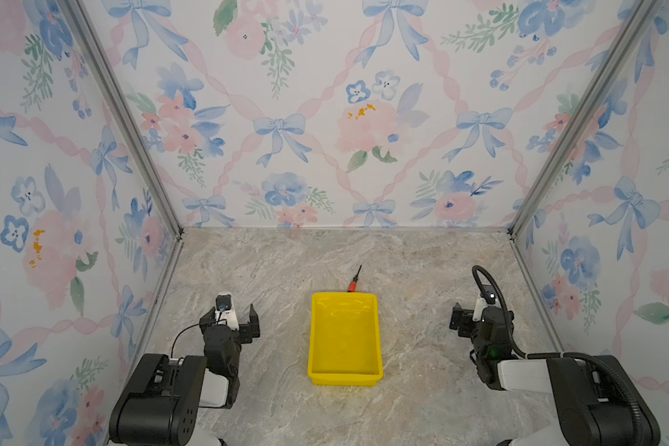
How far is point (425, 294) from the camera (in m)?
1.064
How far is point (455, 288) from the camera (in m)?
1.079
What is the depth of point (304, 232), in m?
1.227
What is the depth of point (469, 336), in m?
0.881
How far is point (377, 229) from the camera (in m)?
1.248
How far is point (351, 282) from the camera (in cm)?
108.5
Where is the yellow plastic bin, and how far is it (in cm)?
(345, 345), 95.5 cm
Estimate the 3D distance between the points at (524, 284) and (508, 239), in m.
0.206
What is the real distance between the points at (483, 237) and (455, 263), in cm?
16.8
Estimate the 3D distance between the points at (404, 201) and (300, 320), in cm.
52.9
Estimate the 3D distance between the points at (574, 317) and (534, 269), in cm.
23.2
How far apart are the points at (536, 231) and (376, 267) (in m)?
0.547
